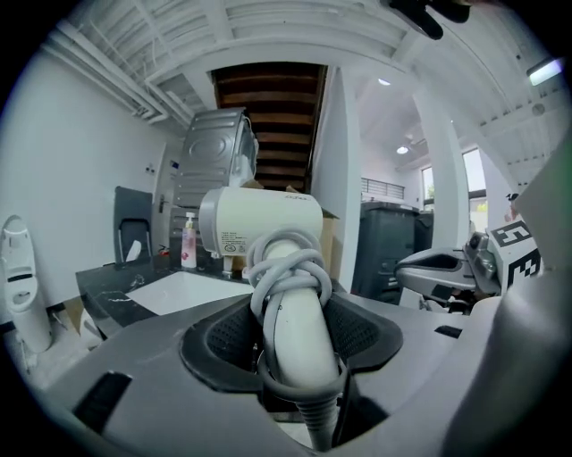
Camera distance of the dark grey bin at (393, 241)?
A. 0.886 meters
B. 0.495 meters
A. 0.886 meters
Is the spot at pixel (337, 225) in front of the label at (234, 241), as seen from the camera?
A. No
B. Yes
A. No
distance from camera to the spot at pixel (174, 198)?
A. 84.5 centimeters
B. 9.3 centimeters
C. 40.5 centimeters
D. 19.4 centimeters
A. 84.5 centimeters
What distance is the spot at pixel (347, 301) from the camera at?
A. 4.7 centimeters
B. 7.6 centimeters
B. 7.6 centimeters
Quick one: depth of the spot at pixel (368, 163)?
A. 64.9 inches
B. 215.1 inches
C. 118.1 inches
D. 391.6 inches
C. 118.1 inches
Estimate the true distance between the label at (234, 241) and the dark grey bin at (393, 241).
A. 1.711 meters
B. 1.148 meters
B. 1.148 meters
